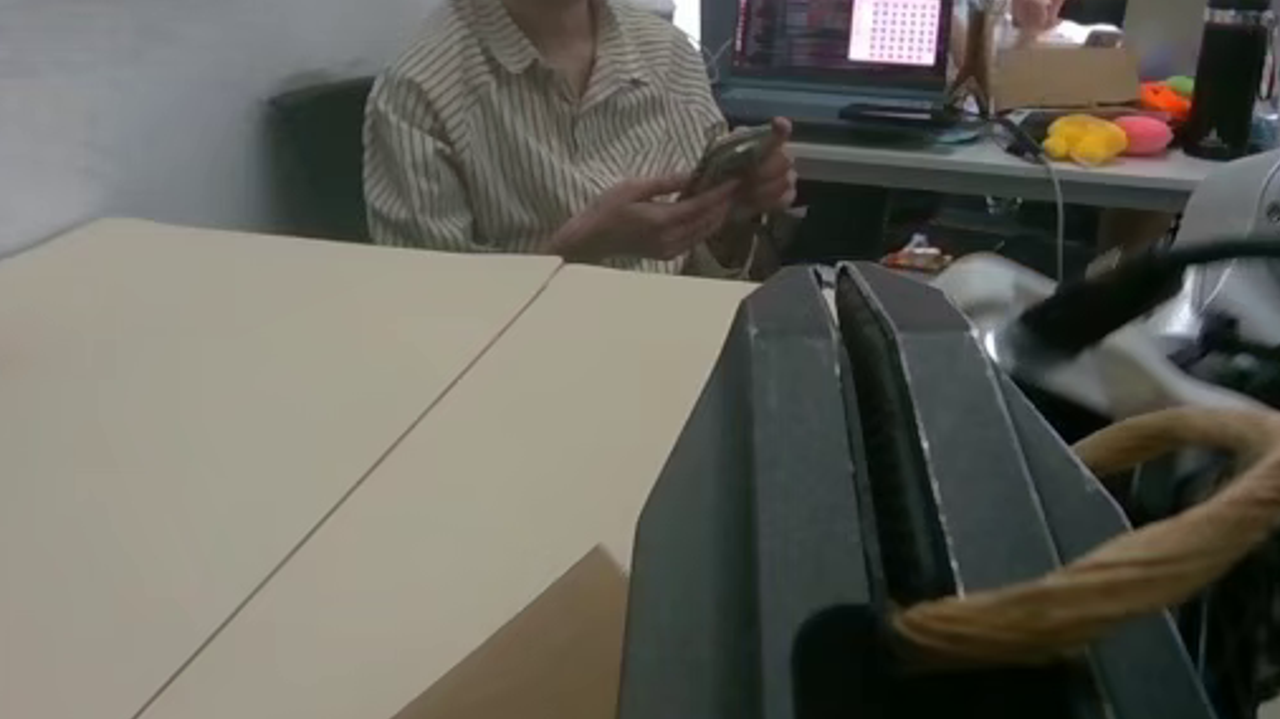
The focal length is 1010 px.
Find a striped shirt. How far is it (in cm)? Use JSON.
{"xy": [481, 143], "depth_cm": 102.0}
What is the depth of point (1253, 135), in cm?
129.3
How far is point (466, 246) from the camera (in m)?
1.036
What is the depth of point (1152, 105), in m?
1.344
